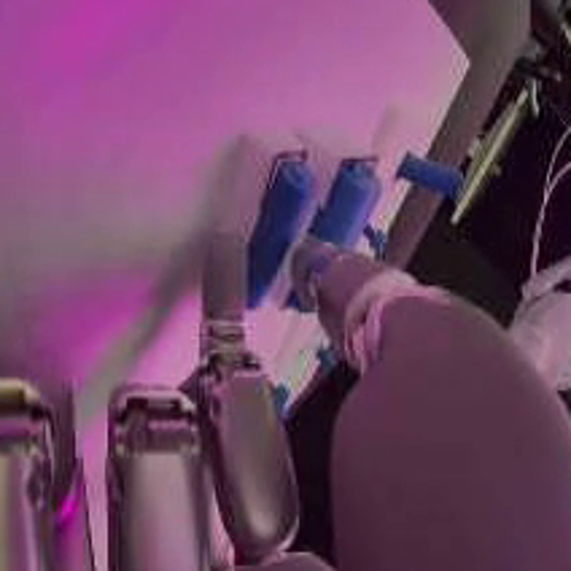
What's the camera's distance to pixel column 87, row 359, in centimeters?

10.7 cm

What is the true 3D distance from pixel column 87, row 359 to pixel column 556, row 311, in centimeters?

39.4 cm

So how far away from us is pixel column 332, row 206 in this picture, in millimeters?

149 mm

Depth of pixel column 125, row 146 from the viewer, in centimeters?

8.4 cm

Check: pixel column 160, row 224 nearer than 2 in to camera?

no

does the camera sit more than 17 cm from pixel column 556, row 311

yes

